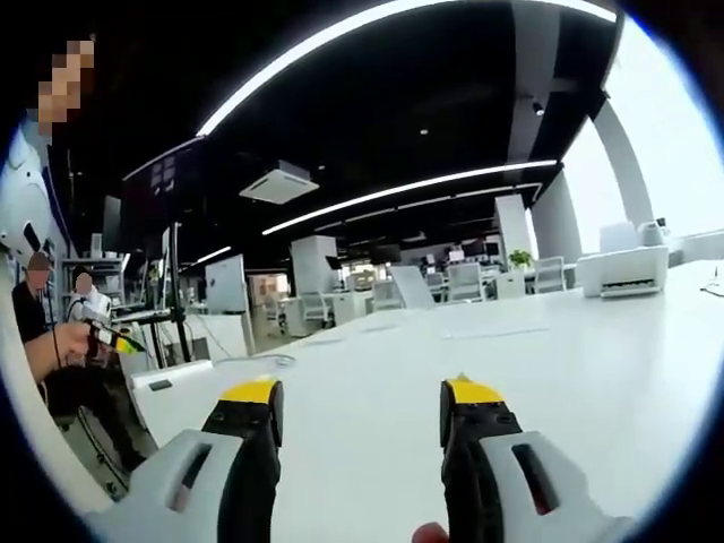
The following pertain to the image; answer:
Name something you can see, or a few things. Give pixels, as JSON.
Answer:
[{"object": "table", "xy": [588, 362]}]

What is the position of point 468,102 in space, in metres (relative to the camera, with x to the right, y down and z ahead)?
(1.267, -2.030, 2.039)

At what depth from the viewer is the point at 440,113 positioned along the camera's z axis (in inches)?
91.33

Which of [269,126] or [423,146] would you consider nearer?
[269,126]

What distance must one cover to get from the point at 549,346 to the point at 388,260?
4.225 m

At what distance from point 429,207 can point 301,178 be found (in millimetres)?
3327

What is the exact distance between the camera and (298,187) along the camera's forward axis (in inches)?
132.74

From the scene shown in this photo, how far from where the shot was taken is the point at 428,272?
17.695 ft

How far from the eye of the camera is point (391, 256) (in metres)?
4.515

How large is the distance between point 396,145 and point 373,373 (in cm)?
336.1

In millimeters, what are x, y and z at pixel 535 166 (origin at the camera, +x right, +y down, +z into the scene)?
(3482, -2161, 3440)

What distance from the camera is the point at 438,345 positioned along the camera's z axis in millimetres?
515

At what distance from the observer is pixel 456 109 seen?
7.208 feet

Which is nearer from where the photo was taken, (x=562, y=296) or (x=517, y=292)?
(x=562, y=296)

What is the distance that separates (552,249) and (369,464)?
5.833 meters

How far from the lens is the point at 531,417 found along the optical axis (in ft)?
0.548

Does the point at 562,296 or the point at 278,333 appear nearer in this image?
the point at 562,296

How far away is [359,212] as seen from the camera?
5161 mm
